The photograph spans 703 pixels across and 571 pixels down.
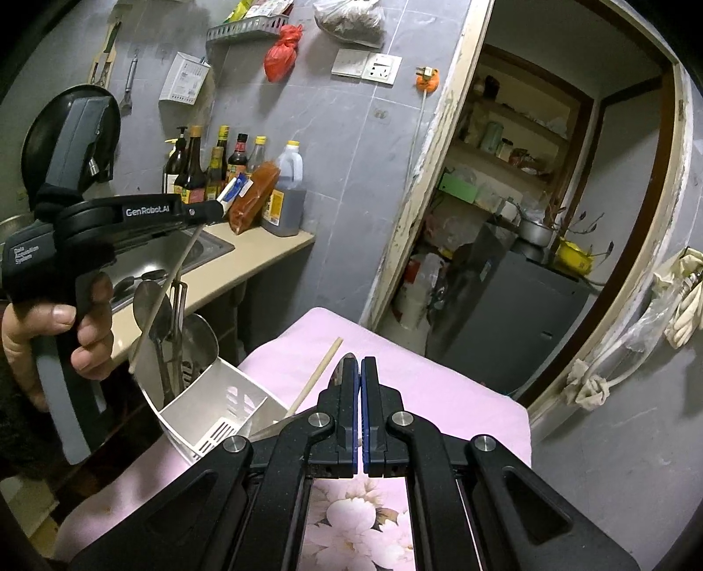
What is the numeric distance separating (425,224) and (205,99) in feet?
4.561

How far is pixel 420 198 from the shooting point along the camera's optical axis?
0.635 meters

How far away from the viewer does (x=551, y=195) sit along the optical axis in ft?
4.587

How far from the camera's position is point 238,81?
0.613m

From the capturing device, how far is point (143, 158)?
1.830 ft

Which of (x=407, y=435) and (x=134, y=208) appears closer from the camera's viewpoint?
(x=407, y=435)

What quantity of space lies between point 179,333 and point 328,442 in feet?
0.598

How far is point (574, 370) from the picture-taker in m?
0.582

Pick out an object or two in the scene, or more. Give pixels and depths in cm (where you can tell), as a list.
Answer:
- white utensil caddy [229, 391]: 22.2 cm
- pink cloth [440, 395]: 39.8 cm
- chopstick [154, 309]
- open doorway [527, 220]: 110.5 cm
- dark cabinet [505, 316]: 101.8 cm

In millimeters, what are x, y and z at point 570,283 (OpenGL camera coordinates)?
(911, 53, -865)

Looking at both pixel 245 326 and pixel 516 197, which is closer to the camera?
pixel 245 326

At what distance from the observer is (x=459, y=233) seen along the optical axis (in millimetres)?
1787

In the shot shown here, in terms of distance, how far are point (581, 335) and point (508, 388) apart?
62.4 cm

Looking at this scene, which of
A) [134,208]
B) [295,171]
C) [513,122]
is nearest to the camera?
[134,208]

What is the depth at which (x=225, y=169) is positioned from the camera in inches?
27.63

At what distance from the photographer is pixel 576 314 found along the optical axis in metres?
0.909

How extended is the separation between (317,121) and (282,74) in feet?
0.599

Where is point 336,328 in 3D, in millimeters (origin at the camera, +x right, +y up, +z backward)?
(-29, -56, -465)
